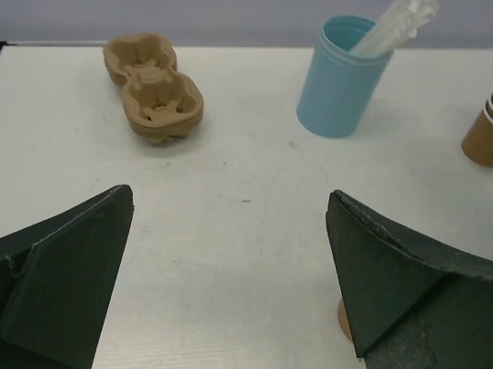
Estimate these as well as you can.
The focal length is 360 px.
<question>Find the distance between the brown moulded cup carrier and the camera.</question>
<answer>51.9 centimetres</answer>
<question>What's the sideways correction so the jaws line up with the brown moulded cup carrier?</question>
<answer>Left 12.6 centimetres</answer>
